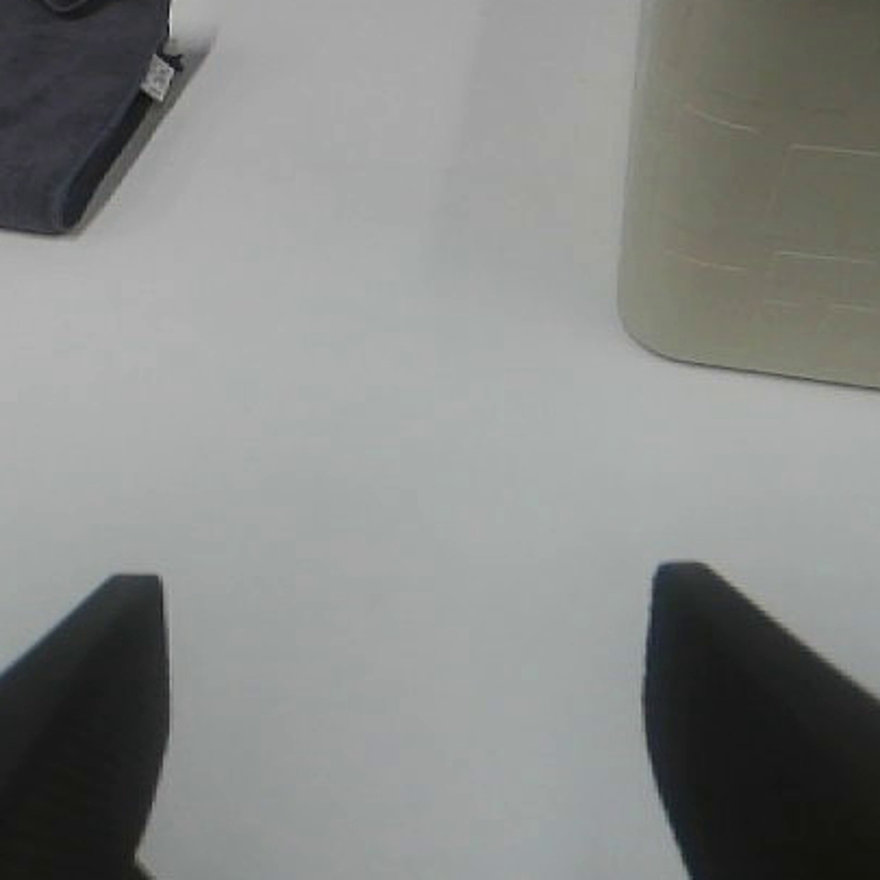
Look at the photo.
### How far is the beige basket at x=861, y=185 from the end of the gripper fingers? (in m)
0.307 m.

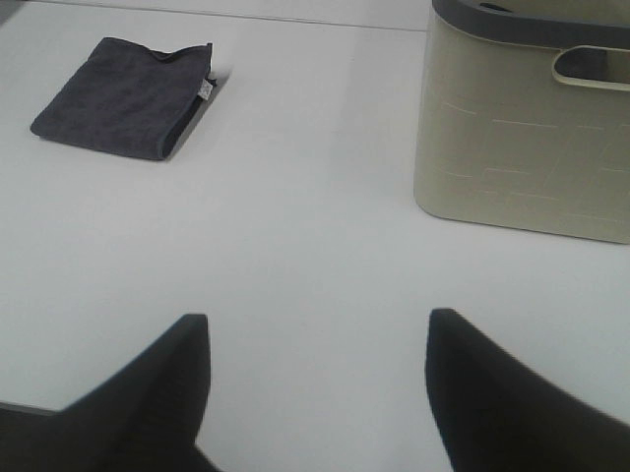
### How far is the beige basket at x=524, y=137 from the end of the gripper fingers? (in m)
0.307 m.

